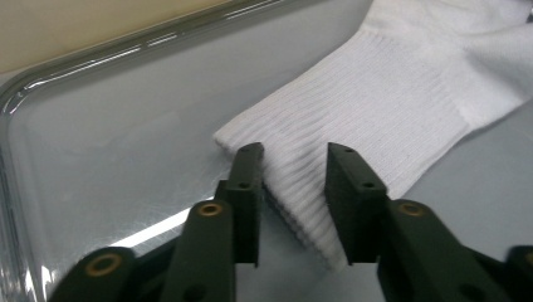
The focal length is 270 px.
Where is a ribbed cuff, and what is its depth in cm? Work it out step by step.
Pixel: (377, 118)
Edge pixels: (301, 76), (404, 190)
Size in the image = √((404 − 301)² + (190 − 76)²) = 154 px
Physical size ≈ 6.6 cm
Depth = focal length × physical size ÷ size in the image = 270 × 6.6 ÷ 154 = 11.6 cm
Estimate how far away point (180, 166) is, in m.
0.123
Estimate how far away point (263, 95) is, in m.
0.138
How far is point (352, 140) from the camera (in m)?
0.120
